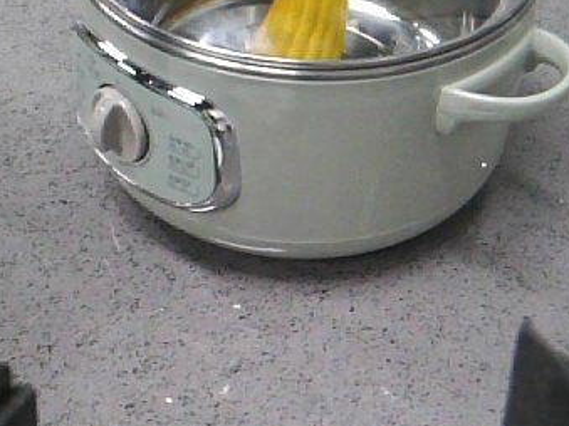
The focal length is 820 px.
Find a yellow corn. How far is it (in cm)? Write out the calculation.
Location: (306, 20)
Edges: (272, 3), (346, 8)
Size in the image = √((346 − 272)² + (8 − 3)²) = 74 px
Physical size ≈ 4.3 cm
Distance = focal length × physical size / size in the image = 820 × 4.3 / 74 = 47.6 cm
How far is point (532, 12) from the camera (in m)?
0.390
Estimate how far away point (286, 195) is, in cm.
38.7
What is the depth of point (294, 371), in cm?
39.8
